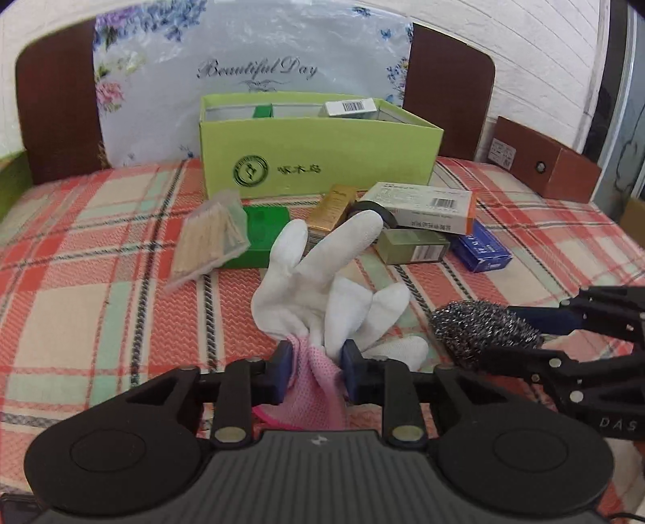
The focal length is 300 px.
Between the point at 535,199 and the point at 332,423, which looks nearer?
the point at 332,423

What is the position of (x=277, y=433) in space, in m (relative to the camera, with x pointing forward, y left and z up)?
(0.060, 0.010, -0.039)

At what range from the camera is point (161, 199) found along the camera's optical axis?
291 mm

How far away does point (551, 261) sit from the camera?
306 mm

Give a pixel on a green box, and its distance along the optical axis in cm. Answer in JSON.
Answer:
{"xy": [262, 234], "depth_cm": 23.3}

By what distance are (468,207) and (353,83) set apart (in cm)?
29.0

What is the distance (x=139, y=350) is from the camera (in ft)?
0.522

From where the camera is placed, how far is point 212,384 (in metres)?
0.087

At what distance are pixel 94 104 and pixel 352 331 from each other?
1.510 feet

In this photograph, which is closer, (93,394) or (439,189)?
(93,394)

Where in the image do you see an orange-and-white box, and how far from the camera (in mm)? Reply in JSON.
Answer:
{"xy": [428, 206], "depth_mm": 263}

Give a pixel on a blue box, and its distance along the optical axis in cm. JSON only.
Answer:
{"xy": [481, 246], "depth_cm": 26.6}

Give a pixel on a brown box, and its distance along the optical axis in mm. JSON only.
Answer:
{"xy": [545, 165], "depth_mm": 439}

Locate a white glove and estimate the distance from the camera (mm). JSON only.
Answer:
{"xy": [322, 278], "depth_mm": 159}

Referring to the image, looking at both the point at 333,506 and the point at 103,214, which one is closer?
the point at 333,506

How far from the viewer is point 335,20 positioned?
13.29 inches

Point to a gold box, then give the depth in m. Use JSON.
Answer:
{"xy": [330, 209], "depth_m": 0.254}

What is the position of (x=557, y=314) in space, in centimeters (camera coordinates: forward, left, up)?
(14.8, -15.1, -3.2)

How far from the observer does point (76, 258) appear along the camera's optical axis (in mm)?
208

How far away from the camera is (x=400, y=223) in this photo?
0.897 feet

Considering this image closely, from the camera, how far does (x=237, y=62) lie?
0.342 meters

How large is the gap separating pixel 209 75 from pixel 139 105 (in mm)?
110

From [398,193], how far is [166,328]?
0.243 m
